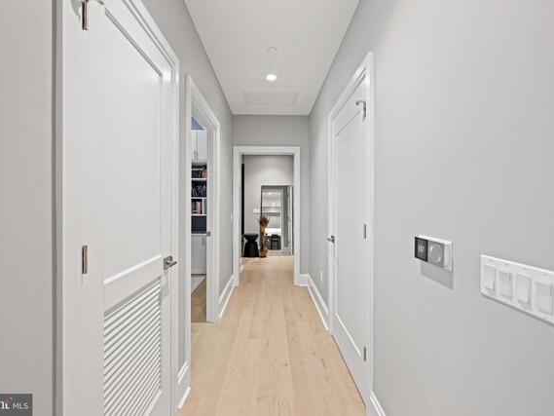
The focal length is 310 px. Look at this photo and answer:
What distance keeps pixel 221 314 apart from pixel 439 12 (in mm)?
3181

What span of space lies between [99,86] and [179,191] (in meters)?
0.93

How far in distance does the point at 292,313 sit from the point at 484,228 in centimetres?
286

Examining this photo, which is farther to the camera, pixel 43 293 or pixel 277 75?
pixel 277 75

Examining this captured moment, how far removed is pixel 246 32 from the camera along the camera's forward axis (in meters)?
2.42

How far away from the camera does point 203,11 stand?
215 cm

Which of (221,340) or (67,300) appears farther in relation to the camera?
(221,340)

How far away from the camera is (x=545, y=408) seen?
0.66 metres

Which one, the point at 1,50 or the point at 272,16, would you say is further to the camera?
the point at 272,16

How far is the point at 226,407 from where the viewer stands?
6.07 feet

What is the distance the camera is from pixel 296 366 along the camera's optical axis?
2.31 m

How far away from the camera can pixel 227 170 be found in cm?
407

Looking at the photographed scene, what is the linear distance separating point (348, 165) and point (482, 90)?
1.51 meters

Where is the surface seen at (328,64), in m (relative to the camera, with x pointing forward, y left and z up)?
(2.98, -0.50, 1.38)

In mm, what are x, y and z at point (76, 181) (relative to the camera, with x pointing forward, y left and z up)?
(895, 580, 76)

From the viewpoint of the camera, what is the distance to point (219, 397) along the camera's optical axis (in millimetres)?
1956

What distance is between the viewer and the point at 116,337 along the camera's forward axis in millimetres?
1161

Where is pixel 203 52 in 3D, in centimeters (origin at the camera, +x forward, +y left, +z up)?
(263, 63, 132)

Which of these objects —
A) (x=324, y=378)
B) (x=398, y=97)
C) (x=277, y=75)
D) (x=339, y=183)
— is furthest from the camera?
(x=277, y=75)

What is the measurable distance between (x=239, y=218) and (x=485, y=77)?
406 centimetres

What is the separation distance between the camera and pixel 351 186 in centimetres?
225

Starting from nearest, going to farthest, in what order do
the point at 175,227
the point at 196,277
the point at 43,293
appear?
the point at 43,293, the point at 175,227, the point at 196,277

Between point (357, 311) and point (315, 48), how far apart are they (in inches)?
85.1
